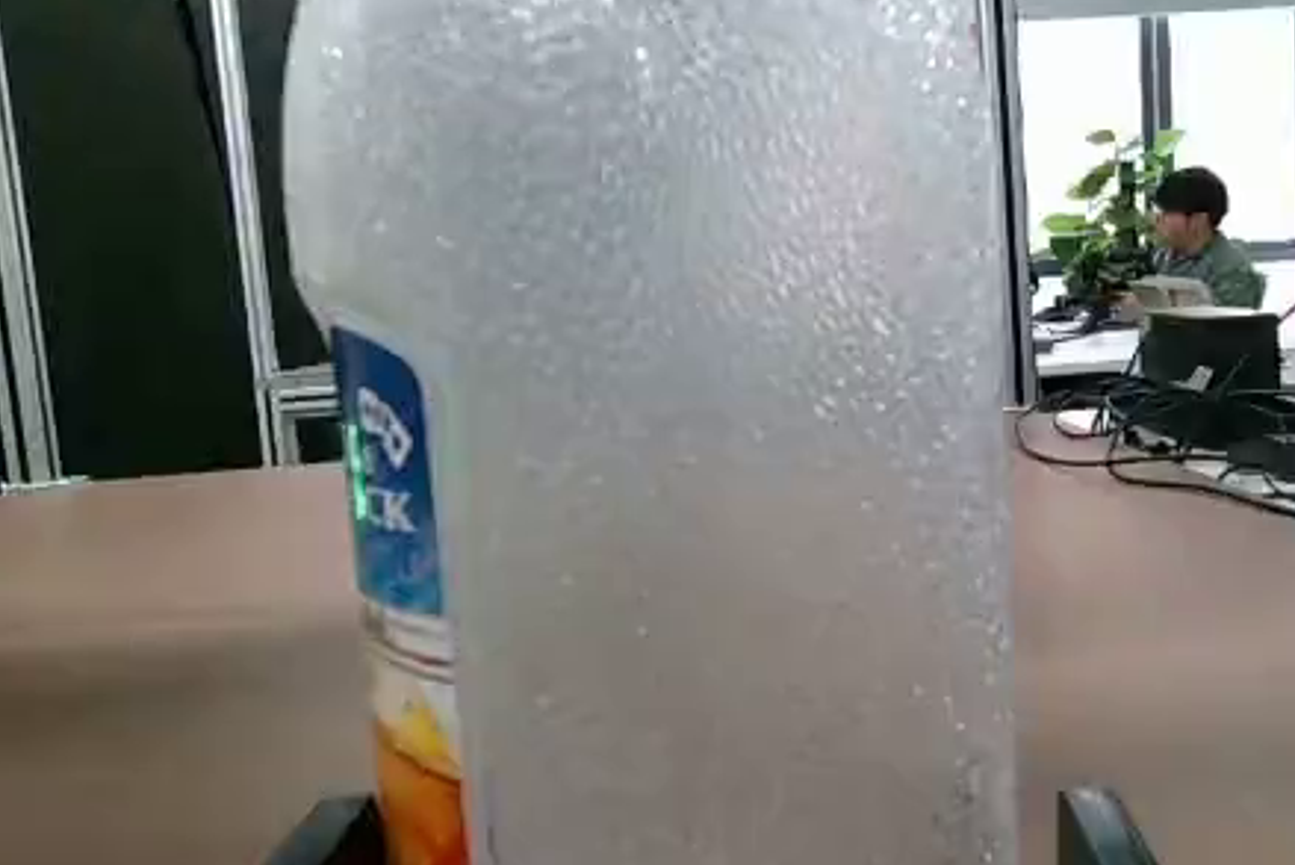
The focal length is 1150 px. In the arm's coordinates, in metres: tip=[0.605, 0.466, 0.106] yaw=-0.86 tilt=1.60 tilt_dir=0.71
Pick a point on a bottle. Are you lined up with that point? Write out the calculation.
Bottle: at (644, 196)
Spot straight below the gripper: below the picture
Error right in the picture: about -0.001 m
Error up in the picture: about -0.041 m (measured parallel to the ground, though from here the point appears above the landing spot)
Picture right, in the arm's axes = (cos(yaw), sin(yaw)) = (cos(-0.86), sin(-0.86)) = (0.652, -0.758)
Picture up, in the arm's axes = (-sin(yaw), cos(yaw)) = (0.758, 0.652)
Move = error right * picture right + error up * picture up = -0.001 * (0.652, -0.758) + (-0.041) * (0.758, 0.652) = (-0.032, -0.026) m
New position = tip + move = (0.605, 0.466) + (-0.032, -0.026) = (0.573, 0.440) m
Distance to move = sqrt((-0.032)^2 + (-0.026)^2) = 0.041 m
Lined up (within 0.02 m)? 0.041 >= 0.02, so no
